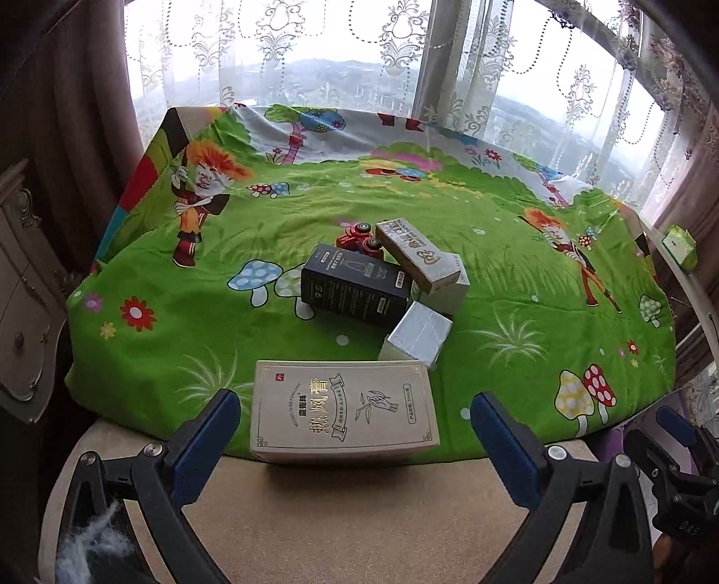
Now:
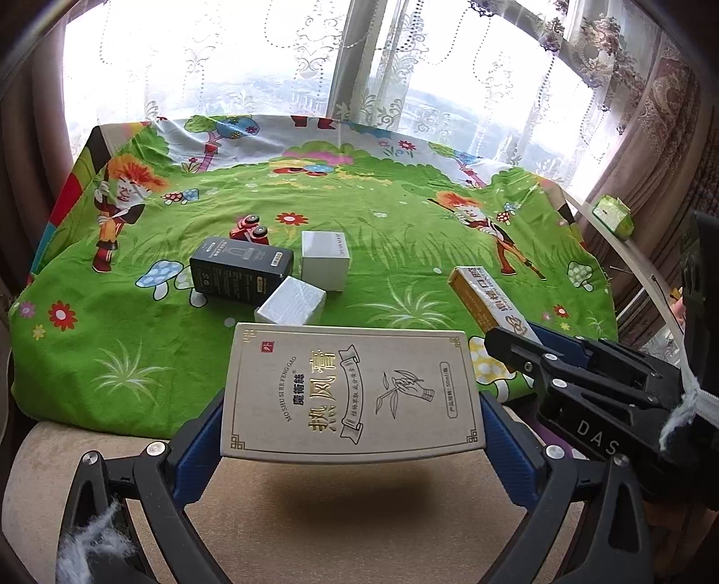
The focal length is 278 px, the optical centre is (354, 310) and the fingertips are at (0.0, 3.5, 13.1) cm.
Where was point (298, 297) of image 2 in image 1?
[427, 326]
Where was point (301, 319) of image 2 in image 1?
[432, 350]
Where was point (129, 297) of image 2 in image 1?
[220, 299]
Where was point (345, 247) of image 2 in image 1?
[463, 271]
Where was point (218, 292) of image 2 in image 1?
[329, 306]
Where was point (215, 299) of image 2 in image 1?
[324, 313]
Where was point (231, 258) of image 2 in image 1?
[350, 274]
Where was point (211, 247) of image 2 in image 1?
[326, 258]
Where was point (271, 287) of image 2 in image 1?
[396, 310]
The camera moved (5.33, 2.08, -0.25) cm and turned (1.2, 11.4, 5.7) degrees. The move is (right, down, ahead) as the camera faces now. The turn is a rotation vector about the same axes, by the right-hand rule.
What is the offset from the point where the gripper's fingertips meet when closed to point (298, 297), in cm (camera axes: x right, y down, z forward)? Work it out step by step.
Match in image 1: (427, 326)
Lens distortion: small
Without the rotation = (427, 326) rotated by (-1.2, -11.4, -5.7) degrees = (372, 327)
Shift in x = 372 - 298 = 74 px
Pixels from centre = 372 - 354 = 18 px
Depth = (focal length × move right - pixels from centre × move ahead) / shift = (278 × 5.33 - 18 × (-0.25)) / 74 = (1481.74 - (-4.5)) / 74 = 1486.24 / 74 = 20.1 cm
Right of the camera = (x - centre x) × depth / focal length = (298 - 354) × 20.1 / 278 = -4.0 cm
Down from the camera = (y - centre y) × depth / focal length = (297 - 310) × 20.1 / 278 = -0.9 cm
From the fingertips = (right, down, depth) - fingertips = (-4.0, -0.9, 20.1) - (0.0, 3.5, 13.1) = (-4.0, -4.4, 7.0) cm
Between the fingers? no
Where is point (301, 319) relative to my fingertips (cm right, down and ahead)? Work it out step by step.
Match in image 1: (432, 350)
Lens distortion: small
Without the rotation = (432, 350) rotated by (-1.2, -11.4, -5.7) degrees = (379, 349)
Shift in x = 379 - 301 = 78 px
Pixels from centre = 379 - 354 = 25 px
Depth = (focal length × move right - pixels from centre × move ahead) / shift = (278 × 5.33 - 25 × (-0.25)) / 78 = (1481.74 - (-6.25)) / 78 = 1487.99 / 78 = 19.1 cm
Right of the camera = (x - centre x) × depth / focal length = (301 - 354) × 19.1 / 278 = -3.6 cm
Down from the camera = (y - centre y) × depth / focal length = (319 - 310) × 19.1 / 278 = 0.6 cm
From the fingertips = (right, down, depth) - fingertips = (-3.6, 0.6, 19.1) - (0.0, 3.5, 13.1) = (-3.6, -2.9, 6.0) cm
Between the fingers? no
